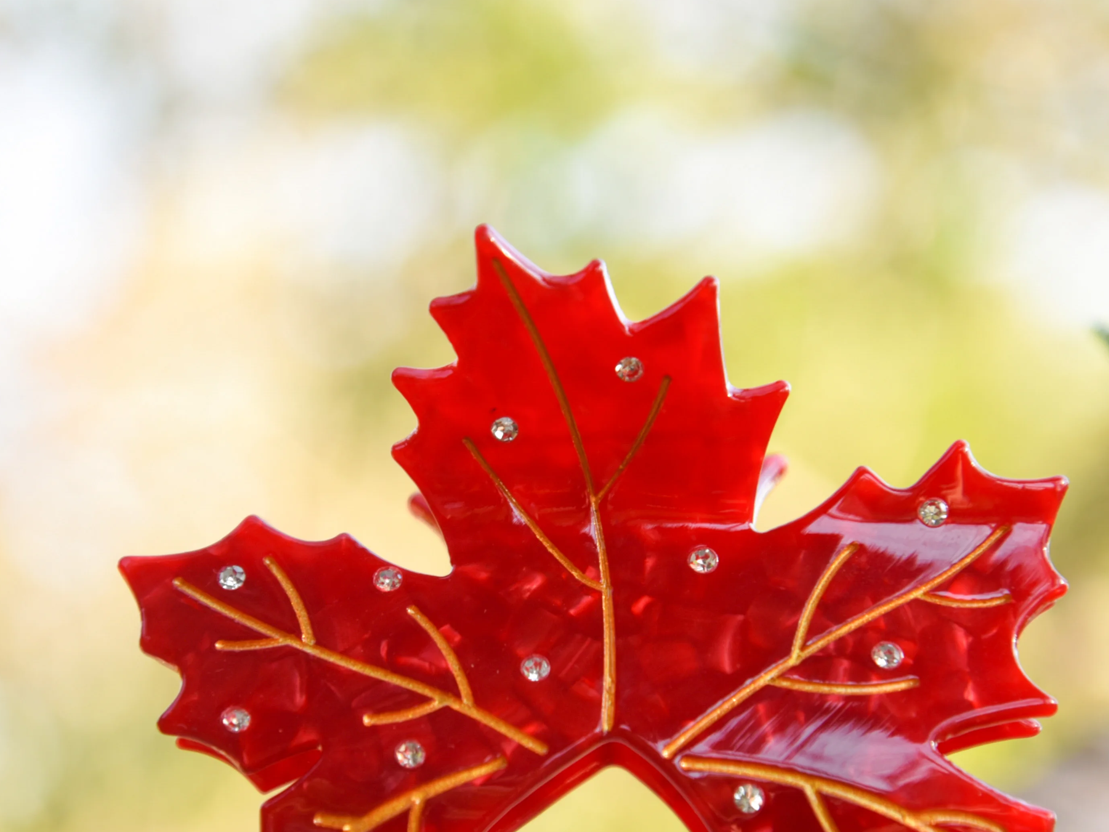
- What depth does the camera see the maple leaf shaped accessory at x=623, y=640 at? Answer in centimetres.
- 18.7 cm
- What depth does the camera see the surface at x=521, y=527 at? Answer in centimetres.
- 18.5 cm
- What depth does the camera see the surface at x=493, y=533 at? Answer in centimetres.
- 18.6 cm
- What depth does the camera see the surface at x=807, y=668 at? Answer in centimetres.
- 18.4 cm
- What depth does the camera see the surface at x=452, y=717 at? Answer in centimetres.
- 18.7 cm
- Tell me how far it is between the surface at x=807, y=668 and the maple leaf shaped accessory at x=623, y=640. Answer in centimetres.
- 1.6 cm
